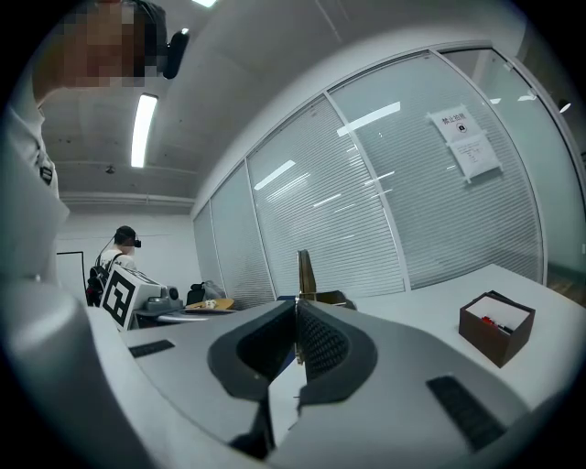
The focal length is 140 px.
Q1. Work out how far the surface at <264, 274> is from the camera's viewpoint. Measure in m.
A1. 1.353 metres

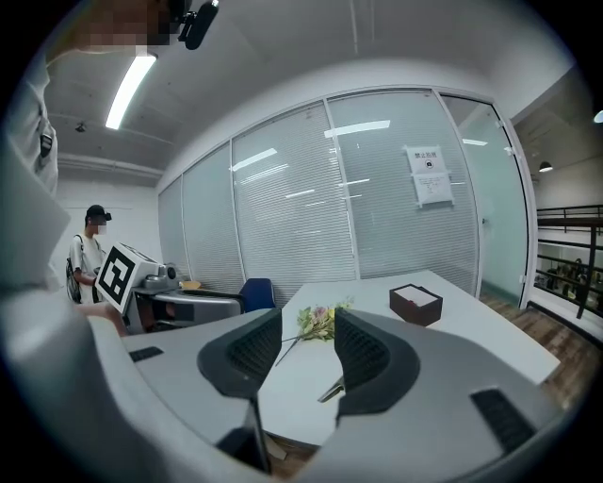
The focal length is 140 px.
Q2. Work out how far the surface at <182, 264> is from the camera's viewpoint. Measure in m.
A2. 1.815 metres

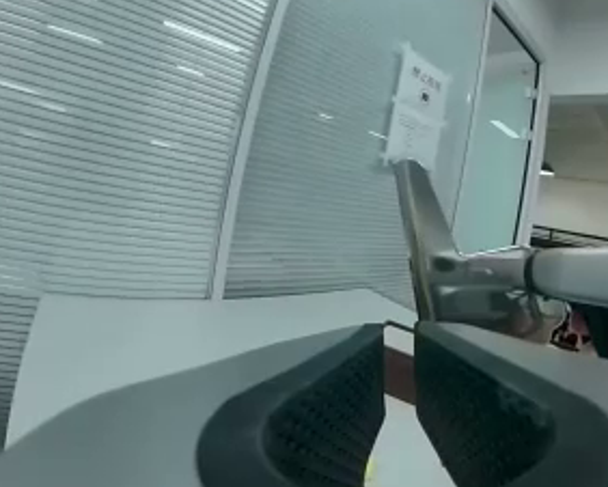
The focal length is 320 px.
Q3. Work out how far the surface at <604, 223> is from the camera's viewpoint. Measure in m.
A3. 3.701 metres

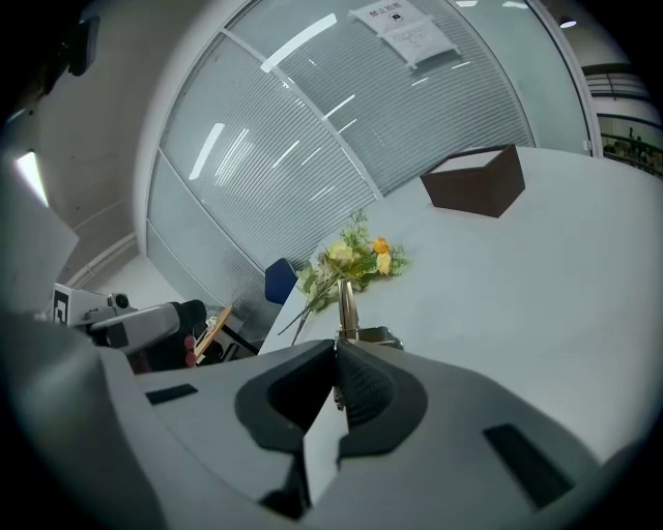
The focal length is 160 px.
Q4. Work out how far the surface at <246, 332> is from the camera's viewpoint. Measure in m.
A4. 2.137 metres

